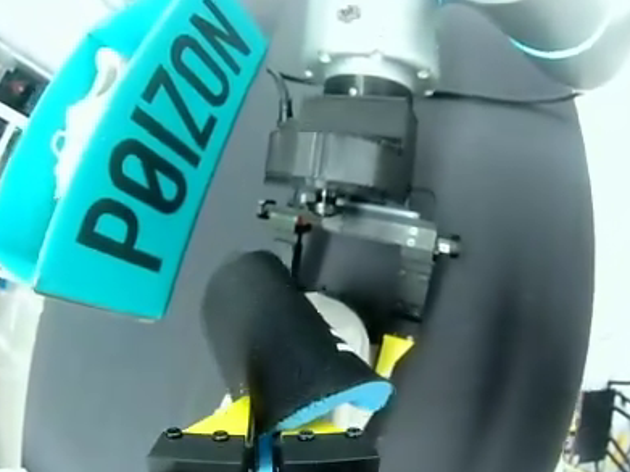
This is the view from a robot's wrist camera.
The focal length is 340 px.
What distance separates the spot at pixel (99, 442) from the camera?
about 30.4cm
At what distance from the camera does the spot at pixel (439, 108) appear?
about 30.9cm
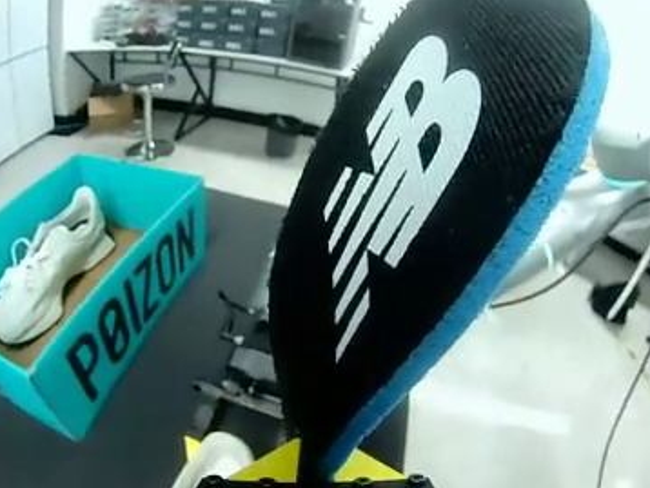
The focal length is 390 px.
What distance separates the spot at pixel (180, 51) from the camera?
about 229.7cm
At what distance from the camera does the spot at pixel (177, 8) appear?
about 246.7cm
